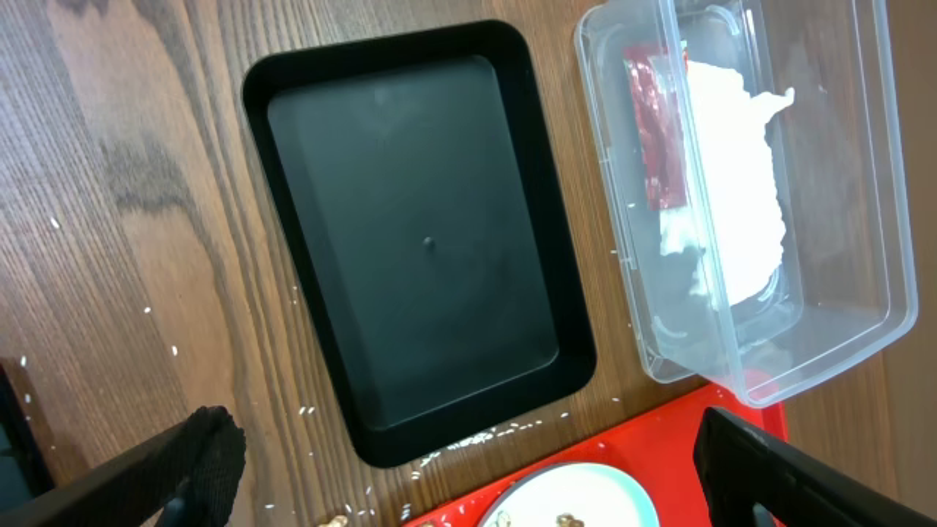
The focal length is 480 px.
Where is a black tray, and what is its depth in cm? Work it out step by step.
Position in the image: (396, 119)
Endpoints: (374, 40), (494, 423)
Apparent size = √((494 − 374)² + (423 − 40)²) = 401 px
Physical size ≈ 28.2 cm
Distance = focal length × physical size / apparent size = 480 × 28.2 / 401 = 33.8 cm
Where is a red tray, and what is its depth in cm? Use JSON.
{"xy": [646, 447], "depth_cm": 42.6}
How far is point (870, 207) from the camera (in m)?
0.376
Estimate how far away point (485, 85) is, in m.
0.356
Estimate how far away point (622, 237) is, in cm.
40.2
